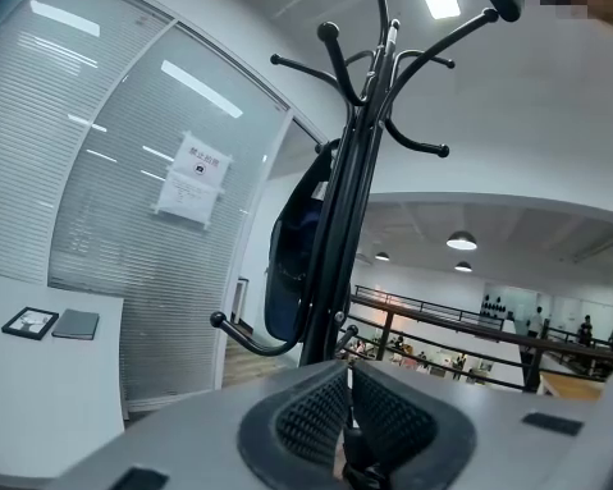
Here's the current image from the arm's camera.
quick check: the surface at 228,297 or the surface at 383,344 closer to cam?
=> surface at 228,297
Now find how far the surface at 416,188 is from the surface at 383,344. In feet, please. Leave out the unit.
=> 5.2
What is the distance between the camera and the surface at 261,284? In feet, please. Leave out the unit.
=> 9.3
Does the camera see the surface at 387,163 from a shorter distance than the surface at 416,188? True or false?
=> false
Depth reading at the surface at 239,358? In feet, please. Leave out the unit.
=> 6.3
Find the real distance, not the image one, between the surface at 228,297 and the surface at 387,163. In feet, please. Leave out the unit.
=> 6.8
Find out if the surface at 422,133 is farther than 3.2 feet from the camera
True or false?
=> true
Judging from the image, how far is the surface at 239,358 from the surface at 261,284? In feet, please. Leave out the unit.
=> 3.7
